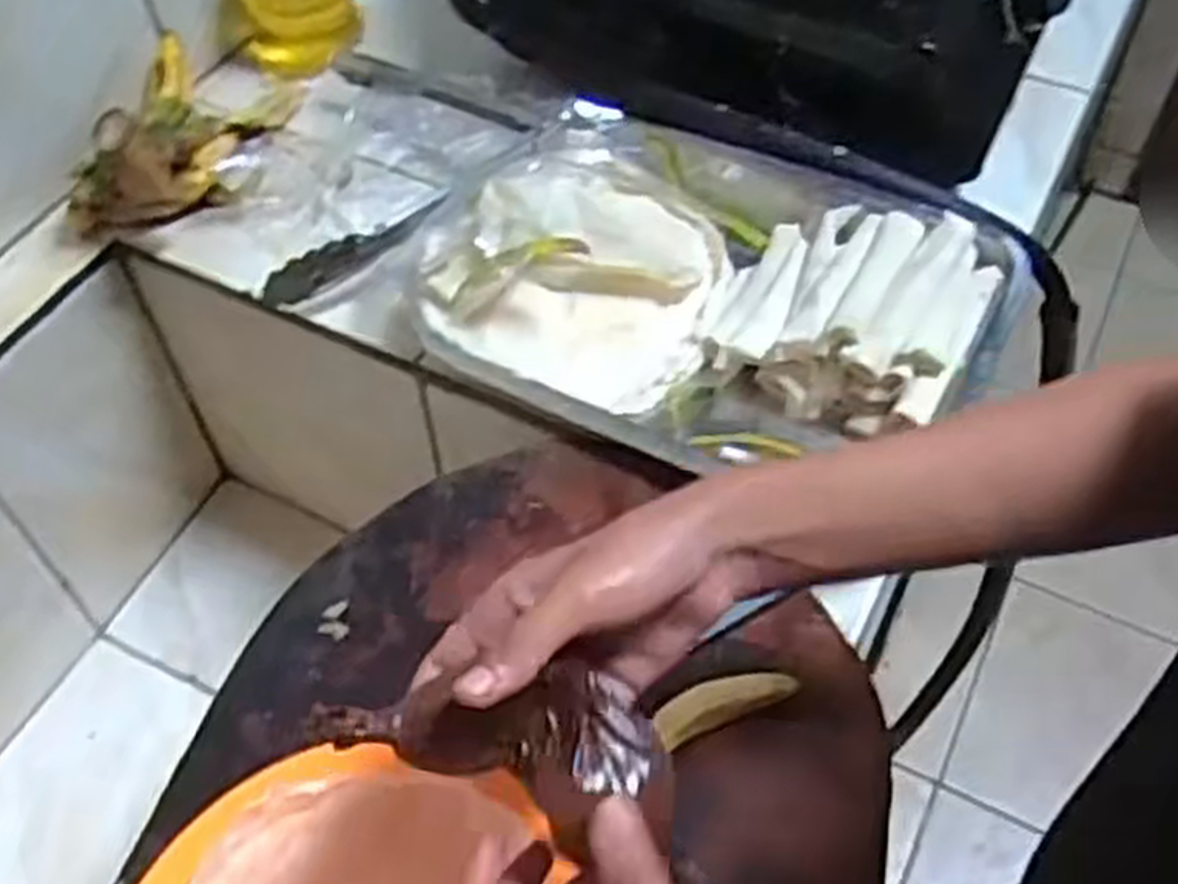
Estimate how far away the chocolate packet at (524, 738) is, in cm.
38.9
